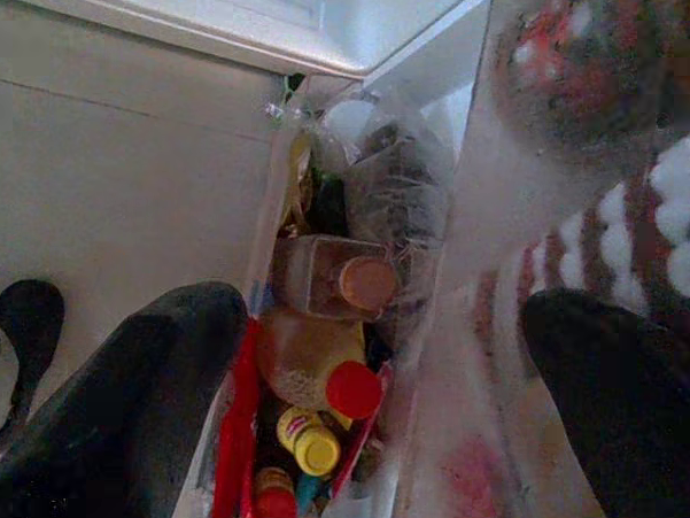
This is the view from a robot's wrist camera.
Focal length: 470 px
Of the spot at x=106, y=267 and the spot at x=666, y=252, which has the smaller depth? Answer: spot at x=666, y=252
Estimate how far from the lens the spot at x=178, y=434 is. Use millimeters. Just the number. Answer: 74
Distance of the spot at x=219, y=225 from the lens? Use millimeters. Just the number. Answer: 649
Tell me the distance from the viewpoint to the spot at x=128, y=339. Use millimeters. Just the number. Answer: 69
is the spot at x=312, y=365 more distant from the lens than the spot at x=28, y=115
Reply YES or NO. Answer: NO
